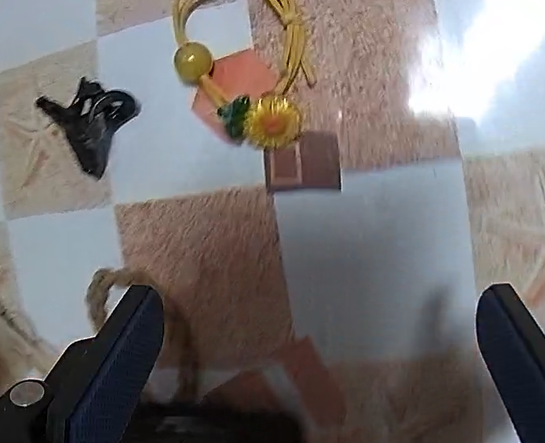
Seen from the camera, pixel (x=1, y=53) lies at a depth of 7.7 in.
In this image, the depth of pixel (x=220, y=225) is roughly 6.9 in.
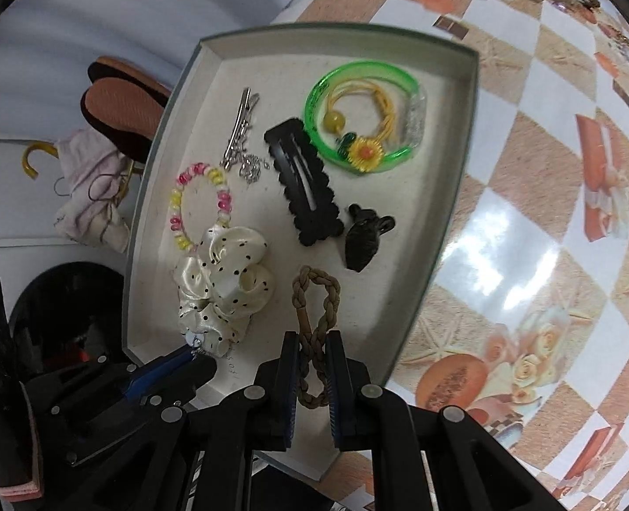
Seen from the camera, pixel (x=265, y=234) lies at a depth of 6.9 in.
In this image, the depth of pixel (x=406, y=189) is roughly 5.8 in.
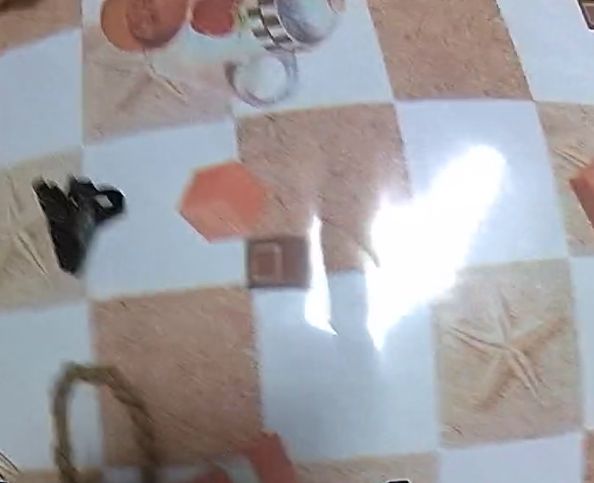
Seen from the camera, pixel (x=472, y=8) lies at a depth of 8.5 in.
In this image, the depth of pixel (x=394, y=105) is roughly 8.1 in.
